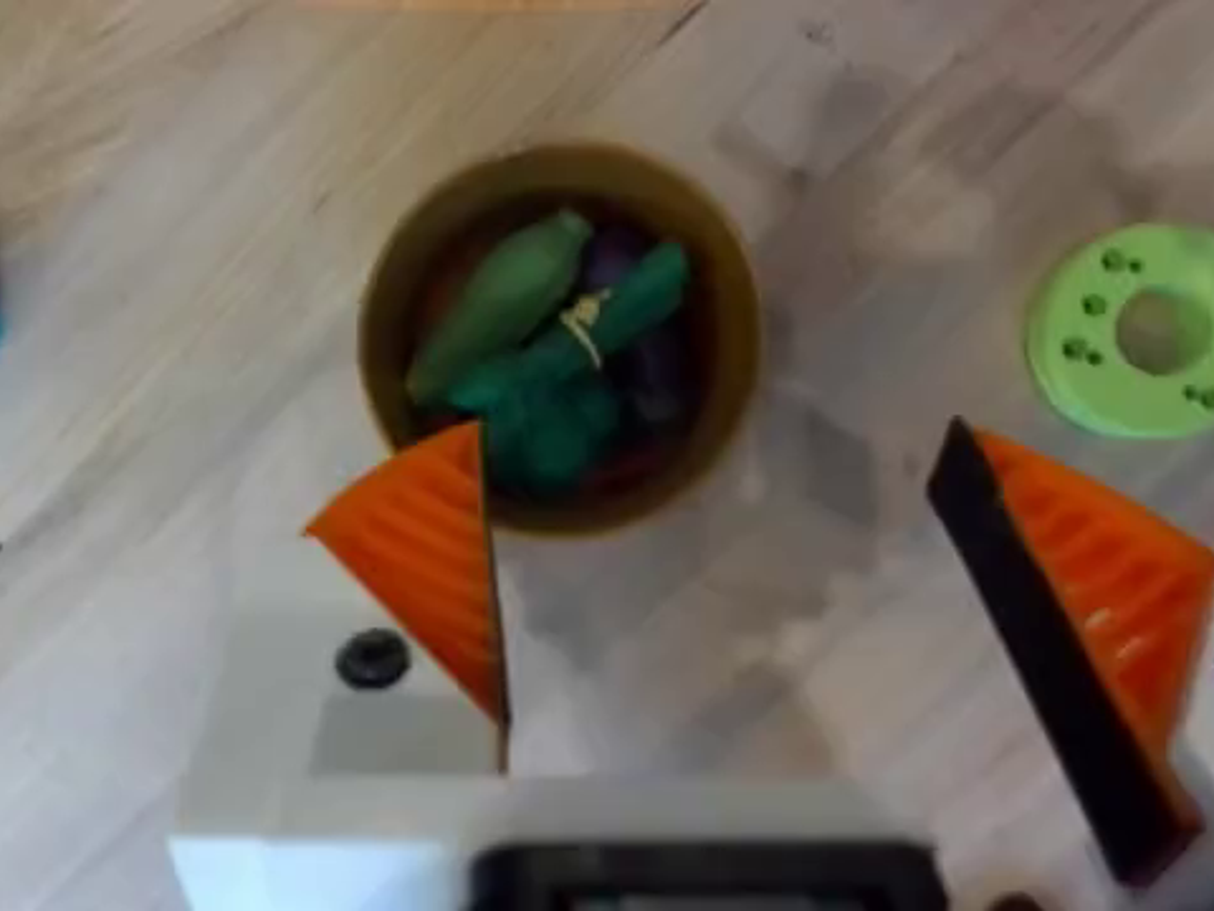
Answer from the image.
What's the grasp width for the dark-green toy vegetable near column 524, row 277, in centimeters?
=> 2.8cm
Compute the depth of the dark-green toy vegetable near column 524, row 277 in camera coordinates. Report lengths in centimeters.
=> 33.5cm
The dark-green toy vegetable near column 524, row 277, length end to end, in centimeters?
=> 9.0cm
